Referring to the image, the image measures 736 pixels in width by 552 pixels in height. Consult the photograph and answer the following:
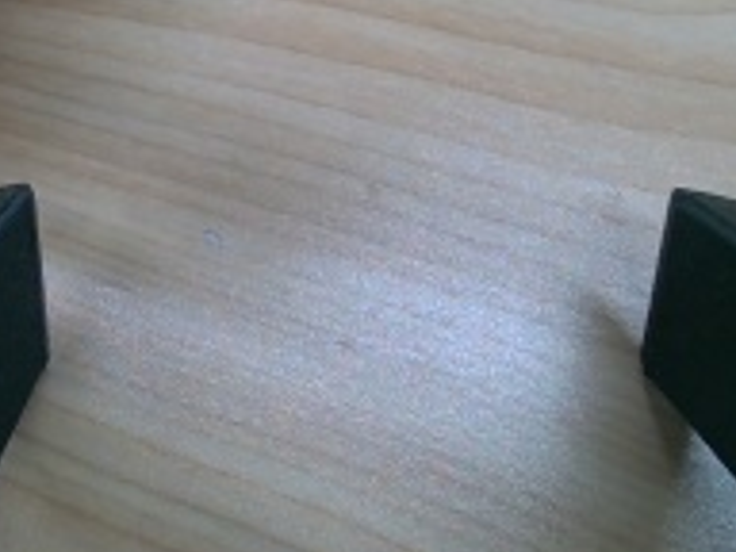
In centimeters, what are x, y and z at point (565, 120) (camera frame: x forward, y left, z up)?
(11.9, -2.7, 2.2)

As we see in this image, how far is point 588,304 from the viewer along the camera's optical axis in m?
0.108

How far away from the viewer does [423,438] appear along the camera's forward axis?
10.0 cm

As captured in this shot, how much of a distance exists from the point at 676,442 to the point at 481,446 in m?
0.023

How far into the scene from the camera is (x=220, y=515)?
0.094m

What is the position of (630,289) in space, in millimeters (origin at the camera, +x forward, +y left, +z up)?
(110, -33, -1)

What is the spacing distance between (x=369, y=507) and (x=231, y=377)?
0.071 feet

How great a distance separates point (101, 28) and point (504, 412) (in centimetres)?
7.9

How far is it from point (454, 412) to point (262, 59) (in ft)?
0.186

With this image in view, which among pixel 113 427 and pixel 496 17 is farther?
pixel 496 17

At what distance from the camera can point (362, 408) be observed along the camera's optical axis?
0.329ft

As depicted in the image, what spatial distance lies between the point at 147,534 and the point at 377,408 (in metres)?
0.030

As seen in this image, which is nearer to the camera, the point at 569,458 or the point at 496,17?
the point at 569,458

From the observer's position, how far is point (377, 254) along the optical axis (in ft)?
0.355

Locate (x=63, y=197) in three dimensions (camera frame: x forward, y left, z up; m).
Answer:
(0.108, 0.041, 0.010)

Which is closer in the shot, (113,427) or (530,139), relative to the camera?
(113,427)

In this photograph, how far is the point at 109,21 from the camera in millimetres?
120

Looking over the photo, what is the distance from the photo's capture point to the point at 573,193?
0.115m

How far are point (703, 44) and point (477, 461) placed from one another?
0.073 metres

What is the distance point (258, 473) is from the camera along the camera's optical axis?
96mm

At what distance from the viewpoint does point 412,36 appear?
0.123m
